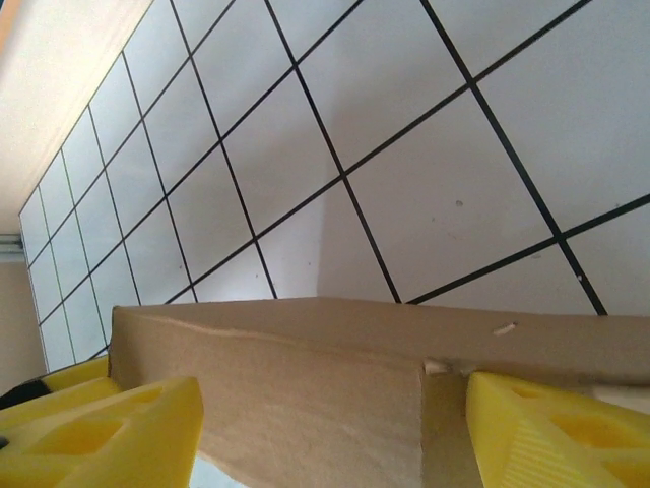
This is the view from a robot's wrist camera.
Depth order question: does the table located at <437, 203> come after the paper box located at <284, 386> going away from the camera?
yes
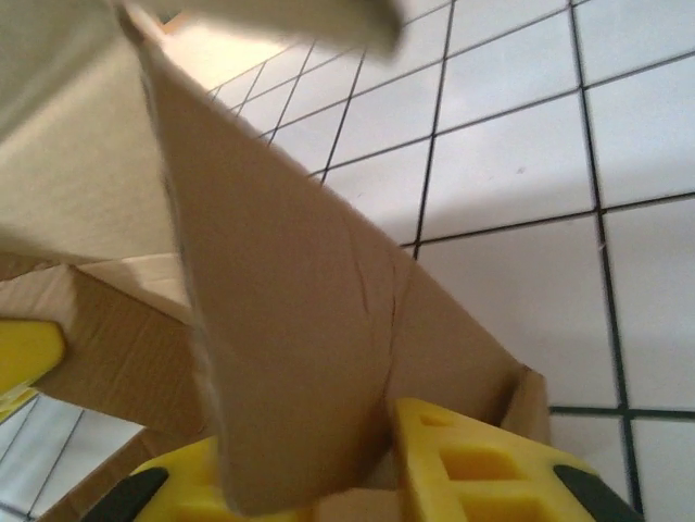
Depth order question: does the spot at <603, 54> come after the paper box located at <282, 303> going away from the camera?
yes
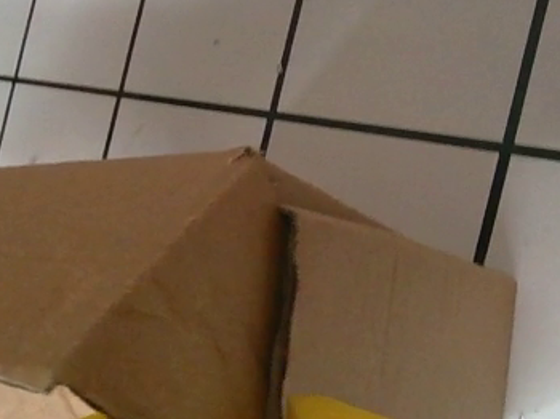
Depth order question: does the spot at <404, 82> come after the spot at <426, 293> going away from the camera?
yes
